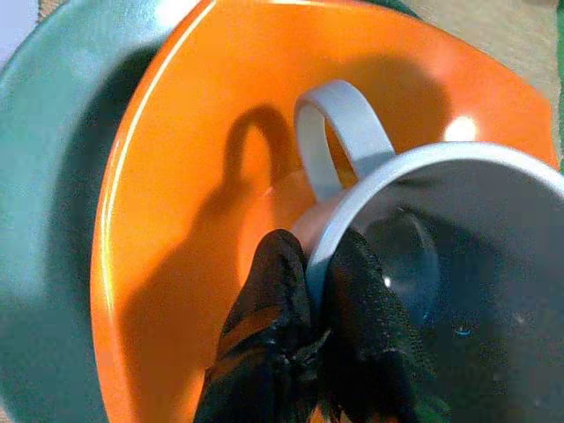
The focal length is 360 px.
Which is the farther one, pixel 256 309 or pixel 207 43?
pixel 207 43

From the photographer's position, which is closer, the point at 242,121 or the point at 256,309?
the point at 256,309

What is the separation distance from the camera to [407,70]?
15.1 cm

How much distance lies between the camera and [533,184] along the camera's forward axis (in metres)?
0.089

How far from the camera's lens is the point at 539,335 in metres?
0.115

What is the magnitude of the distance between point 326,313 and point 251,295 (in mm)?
16

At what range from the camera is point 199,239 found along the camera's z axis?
0.141m

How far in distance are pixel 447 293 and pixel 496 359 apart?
3.4 cm

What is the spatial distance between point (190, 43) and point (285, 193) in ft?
0.268

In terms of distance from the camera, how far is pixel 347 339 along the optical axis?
6.2 centimetres

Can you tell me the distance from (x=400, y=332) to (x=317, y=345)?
0.58 inches

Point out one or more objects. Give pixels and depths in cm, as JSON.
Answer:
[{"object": "handle", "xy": [338, 132], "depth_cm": 9.5}]

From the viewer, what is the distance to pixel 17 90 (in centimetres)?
12.4

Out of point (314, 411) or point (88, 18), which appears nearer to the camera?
point (314, 411)

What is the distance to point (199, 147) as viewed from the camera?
0.427 ft

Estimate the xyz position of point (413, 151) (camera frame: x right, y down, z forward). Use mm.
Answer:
(32, -14, 86)

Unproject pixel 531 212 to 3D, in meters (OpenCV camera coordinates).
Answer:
(0.070, 0.001, 0.100)

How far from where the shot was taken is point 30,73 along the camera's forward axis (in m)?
0.126
